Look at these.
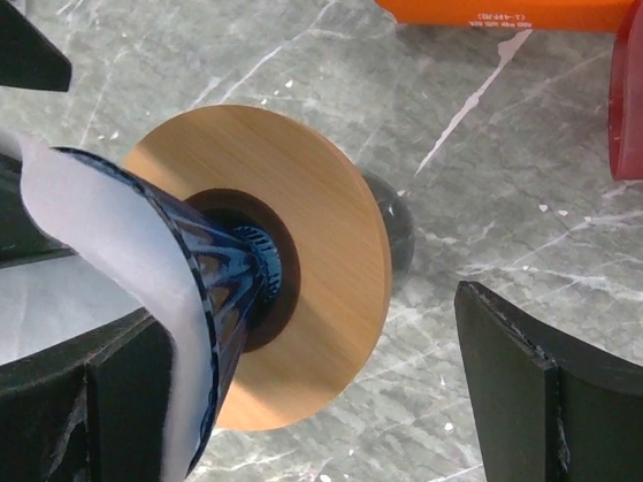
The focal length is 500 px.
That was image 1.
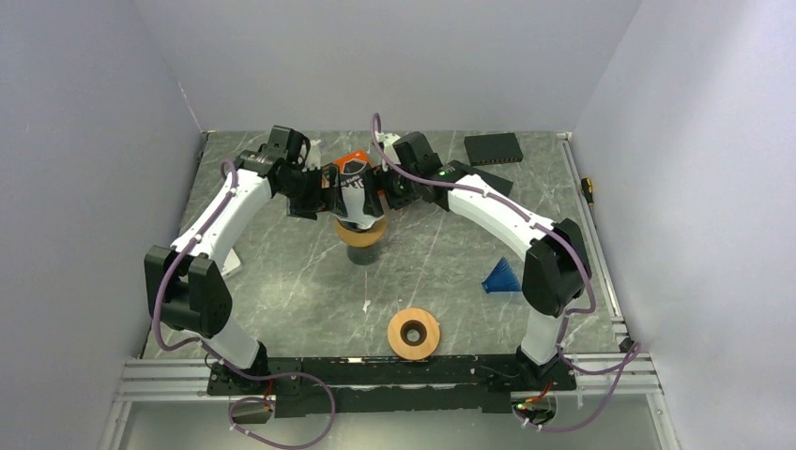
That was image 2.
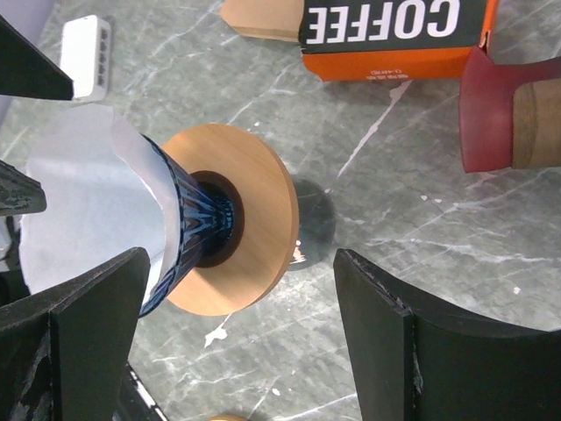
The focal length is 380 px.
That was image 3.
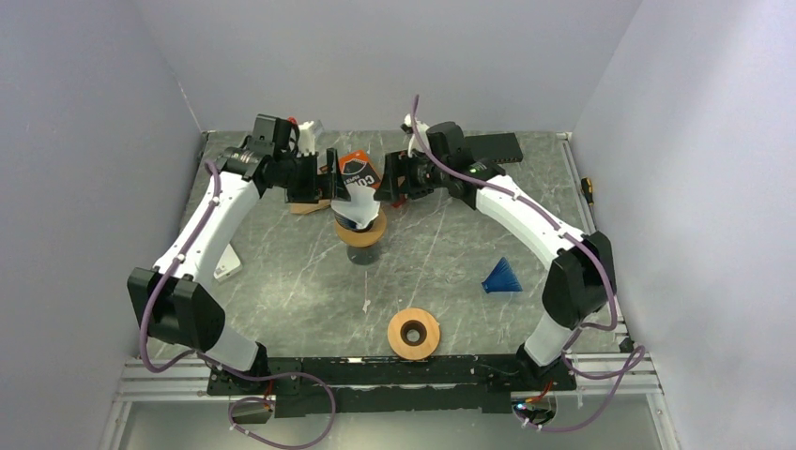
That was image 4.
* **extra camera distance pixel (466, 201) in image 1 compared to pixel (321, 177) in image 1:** 0.119 metres
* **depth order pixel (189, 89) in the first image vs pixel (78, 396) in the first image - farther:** pixel (189, 89) in the first image
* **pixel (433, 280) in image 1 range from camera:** 0.300 metres
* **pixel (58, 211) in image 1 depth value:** 0.091 metres
